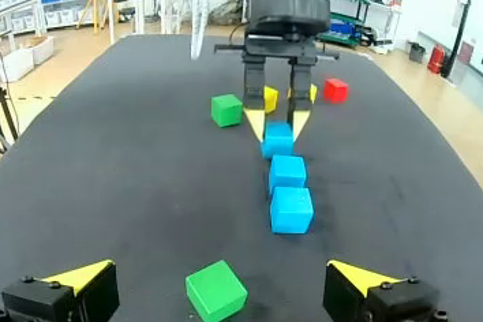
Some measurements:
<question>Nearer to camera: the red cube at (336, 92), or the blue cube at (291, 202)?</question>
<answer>The closer one is the blue cube.</answer>
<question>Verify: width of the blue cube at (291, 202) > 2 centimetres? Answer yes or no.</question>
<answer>Yes.</answer>
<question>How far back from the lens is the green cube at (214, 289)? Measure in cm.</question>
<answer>Approximately 17.0 centimetres.</answer>
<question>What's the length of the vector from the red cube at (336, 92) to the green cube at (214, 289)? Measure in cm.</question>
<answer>Close to 38.8 centimetres.</answer>
